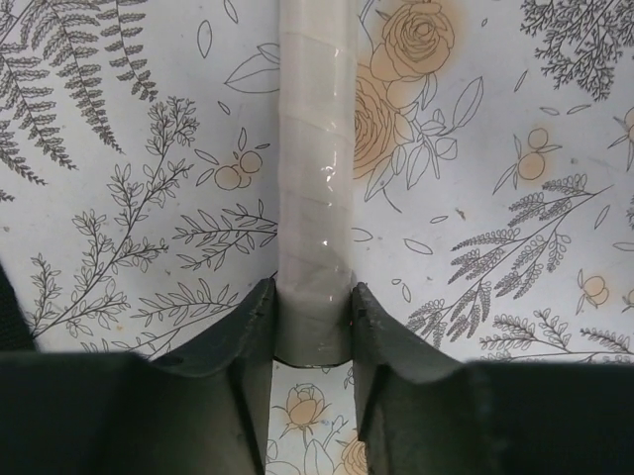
[INFO] closer to viewer the surface at x=485, y=242 vs the surface at x=216, y=362: the surface at x=216, y=362
[INFO] distance from camera to the surface at x=604, y=27: 5.8 in
[INFO] distance from camera to the surface at x=33, y=69: 5.3 in
[INFO] depth to the surface at x=104, y=251: 5.7 in
